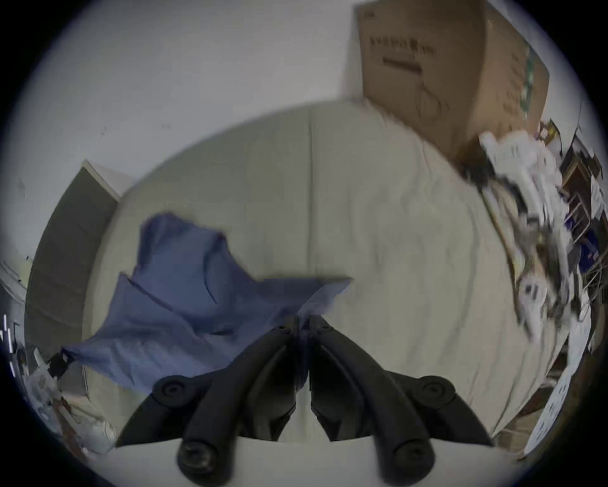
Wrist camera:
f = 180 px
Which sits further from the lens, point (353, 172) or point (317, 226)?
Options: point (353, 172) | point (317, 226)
point (353, 172)
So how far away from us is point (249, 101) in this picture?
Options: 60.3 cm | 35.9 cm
60.3 cm
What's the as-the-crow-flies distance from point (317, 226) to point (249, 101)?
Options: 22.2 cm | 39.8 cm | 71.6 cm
71.6 cm
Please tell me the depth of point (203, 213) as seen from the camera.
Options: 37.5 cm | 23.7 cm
37.5 cm
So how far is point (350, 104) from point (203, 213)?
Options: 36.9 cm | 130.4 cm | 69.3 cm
69.3 cm
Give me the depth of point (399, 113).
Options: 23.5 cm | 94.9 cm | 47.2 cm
47.2 cm
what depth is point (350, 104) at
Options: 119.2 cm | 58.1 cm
58.1 cm
